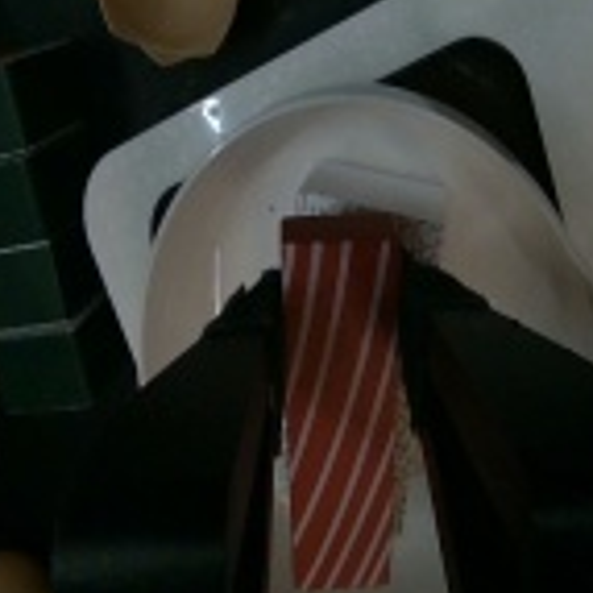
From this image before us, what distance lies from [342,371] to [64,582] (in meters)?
0.070

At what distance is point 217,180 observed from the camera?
159 mm

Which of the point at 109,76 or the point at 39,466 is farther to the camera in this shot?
the point at 39,466

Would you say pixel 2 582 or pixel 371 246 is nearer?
pixel 371 246

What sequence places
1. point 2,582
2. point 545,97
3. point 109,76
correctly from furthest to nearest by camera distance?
point 2,582 > point 109,76 > point 545,97

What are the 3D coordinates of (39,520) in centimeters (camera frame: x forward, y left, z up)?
(29.3, 11.2, -7.3)

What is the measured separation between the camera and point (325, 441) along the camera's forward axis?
13.8 centimetres

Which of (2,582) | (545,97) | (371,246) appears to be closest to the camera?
(371,246)

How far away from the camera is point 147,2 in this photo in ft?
0.614

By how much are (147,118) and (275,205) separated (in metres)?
0.068

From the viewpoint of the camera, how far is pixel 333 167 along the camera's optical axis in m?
0.161

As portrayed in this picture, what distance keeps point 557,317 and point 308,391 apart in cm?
6.4

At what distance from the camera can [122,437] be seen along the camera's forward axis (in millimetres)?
85

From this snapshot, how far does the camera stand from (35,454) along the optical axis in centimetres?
28.1

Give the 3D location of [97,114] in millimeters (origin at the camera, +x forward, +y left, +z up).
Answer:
(222, 68, 47)

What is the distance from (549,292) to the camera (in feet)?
0.503

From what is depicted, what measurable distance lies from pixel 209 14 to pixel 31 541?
0.665 ft

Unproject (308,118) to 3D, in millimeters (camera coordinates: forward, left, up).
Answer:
(151, -3, 31)

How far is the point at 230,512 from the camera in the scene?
7.5 centimetres

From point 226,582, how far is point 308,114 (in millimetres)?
93

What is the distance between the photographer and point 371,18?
0.515 feet
